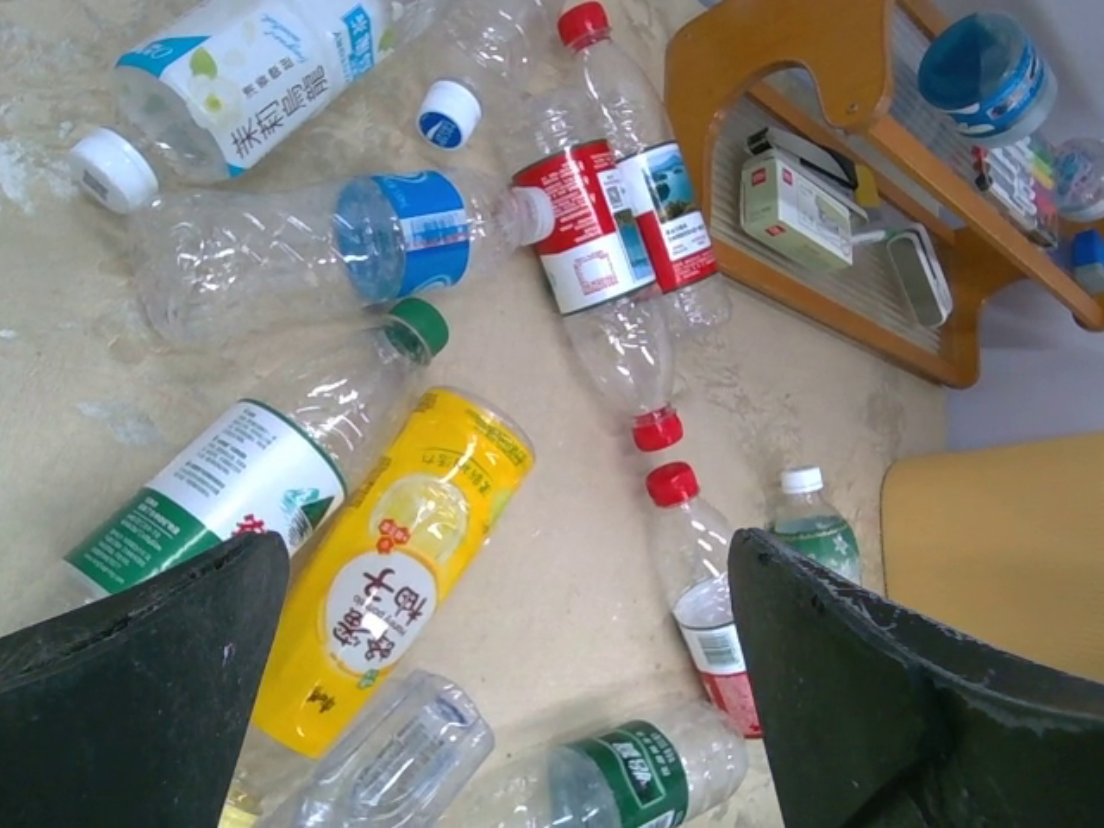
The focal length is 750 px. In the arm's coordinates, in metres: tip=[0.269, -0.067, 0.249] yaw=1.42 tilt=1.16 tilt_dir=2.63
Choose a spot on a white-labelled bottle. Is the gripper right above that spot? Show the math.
White-labelled bottle: pixel (690, 526)
Where the gripper would land: (183, 554)
Error right in the image ≈ 0.300 m
Error up in the image ≈ 0.021 m
Image right, in the arm's axes = (cos(yaw), sin(yaw)) = (cos(1.42), sin(1.42)) = (0.150, 0.989)
Image up, in the arm's axes = (-sin(yaw), cos(yaw)) = (-0.989, 0.150)
Move = error right · image right + error up · image up = 0.300 · (0.150, 0.989) + 0.021 · (-0.989, 0.150) = (0.024, 0.300) m
New position = tip + move = (0.269, -0.067) + (0.024, 0.300) = (0.293, 0.233) m
Distance to move = √(0.024² + 0.300²) = 0.301 m
Lined up (within 0.02 m)? 0.301 ≥ 0.02, so no
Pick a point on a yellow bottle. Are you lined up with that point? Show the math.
Yellow bottle: pixel (416, 518)
Where the gripper would land: (183, 554)
Error right in the image ≈ 0.081 m
Error up in the image ≈ 0.016 m
Image right, in the arm's axes = (cos(yaw), sin(yaw)) = (cos(1.42), sin(1.42)) = (0.150, 0.989)
Image up, in the arm's axes = (-sin(yaw), cos(yaw)) = (-0.989, 0.150)
Move = error right · image right + error up · image up = 0.081 · (0.150, 0.989) + 0.016 · (-0.989, 0.150) = (-0.004, 0.083) m
New position = tip + move = (0.269, -0.067) + (-0.004, 0.083) = (0.265, 0.016) m
Distance to move = √((-0.004)² + 0.083²) = 0.083 m
Lined up (within 0.02 m)? 0.083 ≥ 0.02, so no
